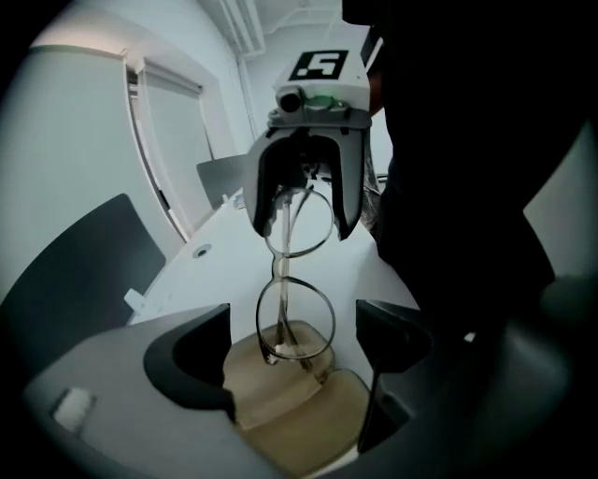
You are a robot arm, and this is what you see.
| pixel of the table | (224, 252) |
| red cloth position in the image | not in the image |
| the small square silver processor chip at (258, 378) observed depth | no small square silver processor chip in this image |
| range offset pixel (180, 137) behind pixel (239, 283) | 37.5cm |
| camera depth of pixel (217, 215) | 61.3cm |
